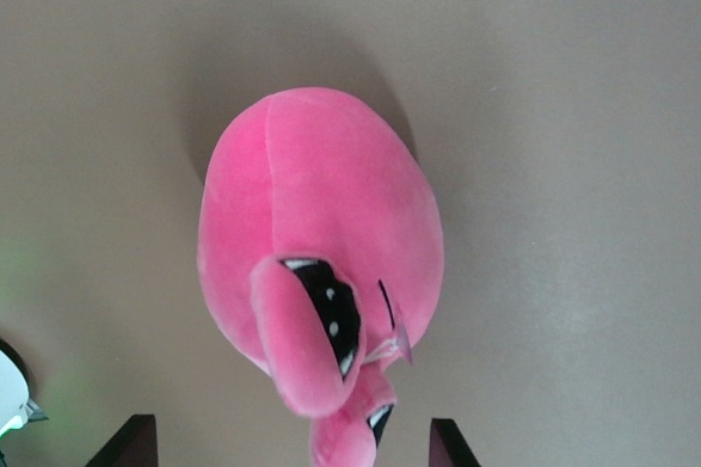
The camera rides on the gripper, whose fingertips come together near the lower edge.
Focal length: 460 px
- forward reach from fingertips to the pink toy: 3 cm
- shift to point the fingers at the pink toy: right by 1 cm and up by 6 cm
